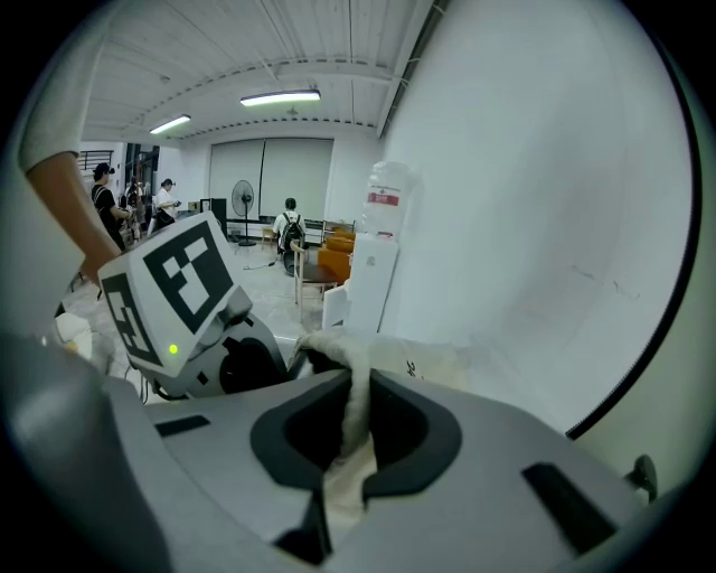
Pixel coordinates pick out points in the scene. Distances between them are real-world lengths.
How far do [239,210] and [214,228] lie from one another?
14.976ft

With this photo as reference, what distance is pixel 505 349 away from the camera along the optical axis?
0.855 ft

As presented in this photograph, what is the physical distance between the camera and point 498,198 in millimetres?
311

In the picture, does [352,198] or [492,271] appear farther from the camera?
[352,198]

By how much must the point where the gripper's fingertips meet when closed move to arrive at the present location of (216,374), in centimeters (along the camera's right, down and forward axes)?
(-11.1, 1.9, -0.3)

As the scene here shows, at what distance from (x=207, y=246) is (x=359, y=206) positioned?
4.232 m

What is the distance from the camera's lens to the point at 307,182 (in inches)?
145.92

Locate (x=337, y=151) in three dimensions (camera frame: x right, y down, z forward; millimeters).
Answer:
(-573, -3157, 3325)

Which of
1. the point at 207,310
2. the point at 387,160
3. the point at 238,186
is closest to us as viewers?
the point at 207,310

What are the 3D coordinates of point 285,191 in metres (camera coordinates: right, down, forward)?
(-1.934, -2.413, 3.774)

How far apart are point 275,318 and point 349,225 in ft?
10.345

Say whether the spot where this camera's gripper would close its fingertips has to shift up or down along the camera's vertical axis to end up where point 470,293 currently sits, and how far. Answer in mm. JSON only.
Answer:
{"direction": "up", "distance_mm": 34}

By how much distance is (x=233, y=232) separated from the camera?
3656mm

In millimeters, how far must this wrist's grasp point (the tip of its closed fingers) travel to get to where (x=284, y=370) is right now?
117

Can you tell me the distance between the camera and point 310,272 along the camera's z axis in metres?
1.574

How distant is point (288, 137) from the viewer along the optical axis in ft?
10.293

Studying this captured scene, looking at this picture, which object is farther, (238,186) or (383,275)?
(238,186)

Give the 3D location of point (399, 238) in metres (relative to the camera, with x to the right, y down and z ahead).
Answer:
(0.258, -0.323, 1.106)

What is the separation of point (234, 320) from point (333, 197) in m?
4.315

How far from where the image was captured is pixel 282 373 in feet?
0.564

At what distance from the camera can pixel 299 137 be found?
315.0cm

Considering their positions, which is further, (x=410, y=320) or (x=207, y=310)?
(x=410, y=320)

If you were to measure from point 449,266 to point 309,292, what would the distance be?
1818mm

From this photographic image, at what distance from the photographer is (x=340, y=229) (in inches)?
158.55

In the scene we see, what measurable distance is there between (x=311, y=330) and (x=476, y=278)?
1367mm

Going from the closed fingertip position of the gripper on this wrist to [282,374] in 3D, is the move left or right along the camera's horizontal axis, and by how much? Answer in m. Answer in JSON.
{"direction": "left", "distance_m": 0.084}

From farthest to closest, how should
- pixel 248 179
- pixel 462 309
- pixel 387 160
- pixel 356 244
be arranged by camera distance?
1. pixel 248 179
2. pixel 387 160
3. pixel 356 244
4. pixel 462 309
